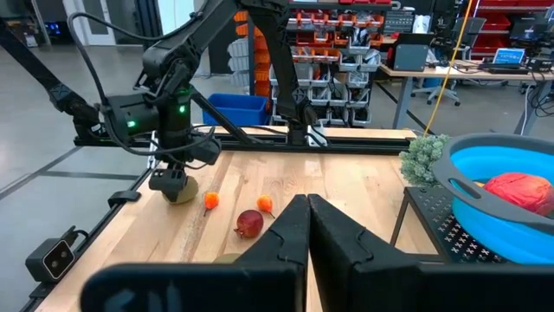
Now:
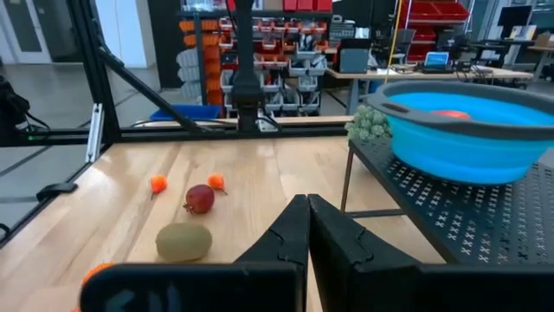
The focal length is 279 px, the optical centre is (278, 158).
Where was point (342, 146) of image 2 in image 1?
[392, 169]
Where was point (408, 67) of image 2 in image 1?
[472, 64]
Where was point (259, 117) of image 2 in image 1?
[308, 133]
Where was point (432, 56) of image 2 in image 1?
[503, 53]
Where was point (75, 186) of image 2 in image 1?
[139, 195]
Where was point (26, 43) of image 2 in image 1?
[96, 27]
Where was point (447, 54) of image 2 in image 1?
[522, 51]
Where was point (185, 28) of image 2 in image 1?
[238, 18]
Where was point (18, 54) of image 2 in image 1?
[89, 36]
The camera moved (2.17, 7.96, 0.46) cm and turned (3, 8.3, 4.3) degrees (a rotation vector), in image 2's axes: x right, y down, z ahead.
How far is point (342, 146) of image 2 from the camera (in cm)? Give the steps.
In image 1: (392, 169)
Lens distortion: small
With the camera's turn undone = (392, 169) rotated by (-3, -8.3, -4.3) degrees = (348, 176)
Disparity in y = 176 - 146 = 30 px
Pixels from centre = 176 - 158 = 18 px
Depth = (focal length * move down - pixels from centre * move ahead) / disparity = (279 * 7.96 - 18 * 0.46) / 30 = (2220.84 - 8.28) / 30 = 2212.56 / 30 = 73.8 cm
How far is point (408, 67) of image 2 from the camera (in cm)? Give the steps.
In image 1: (472, 64)
Lens distortion: small
With the camera's turn undone = (472, 64) rotated by (-3, -8.3, -4.3) degrees = (409, 75)
Disparity in y = 75 - 67 = 8 px, too small to triangulate
Depth by eye ~ 265.8 cm
